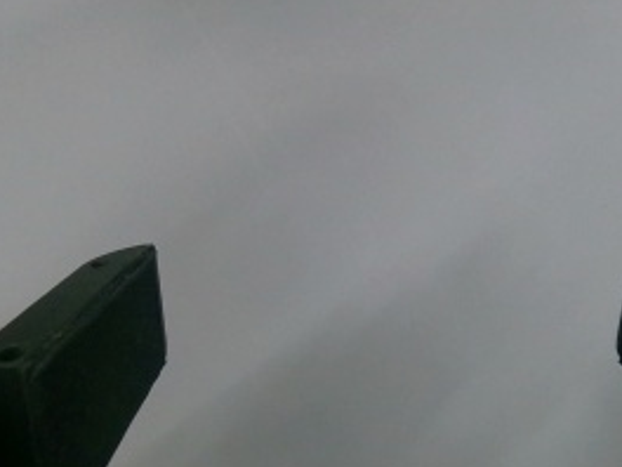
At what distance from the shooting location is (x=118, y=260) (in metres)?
0.087

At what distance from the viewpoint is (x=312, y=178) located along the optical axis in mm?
167

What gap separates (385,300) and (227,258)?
4.9 centimetres

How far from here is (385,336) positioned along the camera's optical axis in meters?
0.138

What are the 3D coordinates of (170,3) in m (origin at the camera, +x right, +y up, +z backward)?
(-0.059, 0.098, -0.219)

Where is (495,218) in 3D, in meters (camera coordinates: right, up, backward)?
(0.056, 0.005, -0.153)

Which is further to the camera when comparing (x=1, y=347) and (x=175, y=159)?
(x=175, y=159)

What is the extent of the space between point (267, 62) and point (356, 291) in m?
0.100

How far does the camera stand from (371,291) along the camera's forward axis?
145mm

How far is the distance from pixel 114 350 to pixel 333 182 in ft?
0.330

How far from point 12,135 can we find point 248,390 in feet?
0.428

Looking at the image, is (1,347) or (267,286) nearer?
(1,347)

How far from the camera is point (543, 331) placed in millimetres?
134

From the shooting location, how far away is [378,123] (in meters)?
0.176

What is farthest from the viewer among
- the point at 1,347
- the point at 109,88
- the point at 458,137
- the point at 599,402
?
the point at 109,88

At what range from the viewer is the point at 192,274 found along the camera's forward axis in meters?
0.153

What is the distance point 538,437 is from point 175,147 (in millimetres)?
141

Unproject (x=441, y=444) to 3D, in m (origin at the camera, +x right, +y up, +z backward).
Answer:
(0.032, -0.052, -0.123)

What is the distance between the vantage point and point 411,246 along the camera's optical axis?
0.495ft

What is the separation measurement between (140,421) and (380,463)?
62mm

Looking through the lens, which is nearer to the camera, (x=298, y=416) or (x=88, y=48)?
(x=298, y=416)

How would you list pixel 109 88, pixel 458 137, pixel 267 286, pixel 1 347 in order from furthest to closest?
pixel 109 88, pixel 458 137, pixel 267 286, pixel 1 347

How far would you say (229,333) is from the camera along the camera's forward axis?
14.3cm
